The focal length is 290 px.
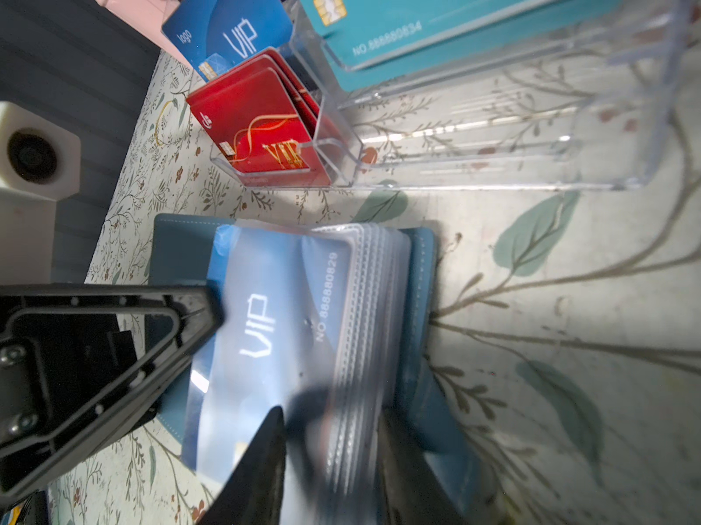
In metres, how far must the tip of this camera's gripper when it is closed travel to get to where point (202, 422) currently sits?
0.048

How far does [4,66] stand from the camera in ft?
1.316

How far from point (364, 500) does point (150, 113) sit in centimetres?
55.4

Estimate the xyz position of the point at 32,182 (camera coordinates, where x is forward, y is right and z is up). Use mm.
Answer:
(119, -137, 32)

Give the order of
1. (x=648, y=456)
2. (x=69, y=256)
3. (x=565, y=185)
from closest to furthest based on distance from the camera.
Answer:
(x=648, y=456) → (x=565, y=185) → (x=69, y=256)

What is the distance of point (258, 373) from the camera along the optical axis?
9.6 centimetres

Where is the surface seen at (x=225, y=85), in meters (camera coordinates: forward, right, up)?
(0.134, -0.059, 0.078)

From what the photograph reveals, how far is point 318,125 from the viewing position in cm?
11.8

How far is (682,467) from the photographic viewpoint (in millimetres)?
67

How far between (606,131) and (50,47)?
2.325ft

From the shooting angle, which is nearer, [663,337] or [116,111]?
[663,337]

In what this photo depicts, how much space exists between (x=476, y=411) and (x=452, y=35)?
0.105 meters

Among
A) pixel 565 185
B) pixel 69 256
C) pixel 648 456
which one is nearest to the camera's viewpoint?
pixel 648 456

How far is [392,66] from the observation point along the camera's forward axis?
0.104m

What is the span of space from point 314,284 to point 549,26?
0.291ft

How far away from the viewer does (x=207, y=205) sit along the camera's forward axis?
9.49 inches

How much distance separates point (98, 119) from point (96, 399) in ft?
1.975

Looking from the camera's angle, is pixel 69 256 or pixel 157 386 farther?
pixel 69 256

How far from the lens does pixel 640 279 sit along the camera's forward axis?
7.7cm

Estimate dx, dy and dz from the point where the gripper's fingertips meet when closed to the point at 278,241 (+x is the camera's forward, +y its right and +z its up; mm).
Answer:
(1, -18, 55)

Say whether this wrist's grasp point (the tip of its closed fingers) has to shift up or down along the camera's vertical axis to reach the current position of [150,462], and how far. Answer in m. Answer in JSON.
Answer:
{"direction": "down", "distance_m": 0.084}

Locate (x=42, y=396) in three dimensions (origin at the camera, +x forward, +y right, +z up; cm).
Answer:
(9.7, -10.7, -4.4)

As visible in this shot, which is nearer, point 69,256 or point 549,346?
point 549,346

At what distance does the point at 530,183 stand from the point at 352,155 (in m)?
0.067

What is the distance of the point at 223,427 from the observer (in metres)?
0.100

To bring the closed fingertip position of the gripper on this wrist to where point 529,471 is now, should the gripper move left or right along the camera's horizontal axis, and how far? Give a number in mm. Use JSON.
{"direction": "right", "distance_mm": 53}

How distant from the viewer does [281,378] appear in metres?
0.092
